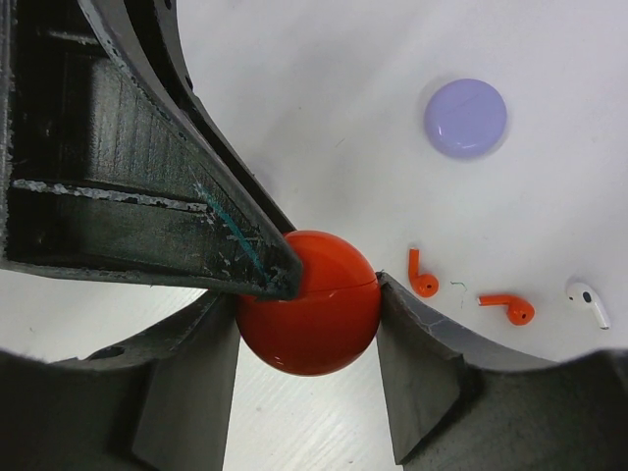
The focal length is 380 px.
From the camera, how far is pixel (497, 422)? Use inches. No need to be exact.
2
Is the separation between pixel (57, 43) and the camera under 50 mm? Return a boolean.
False
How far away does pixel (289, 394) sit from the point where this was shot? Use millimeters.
260
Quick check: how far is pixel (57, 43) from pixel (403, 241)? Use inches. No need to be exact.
8
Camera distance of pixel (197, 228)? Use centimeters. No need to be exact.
11
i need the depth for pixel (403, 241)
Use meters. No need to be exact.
0.25
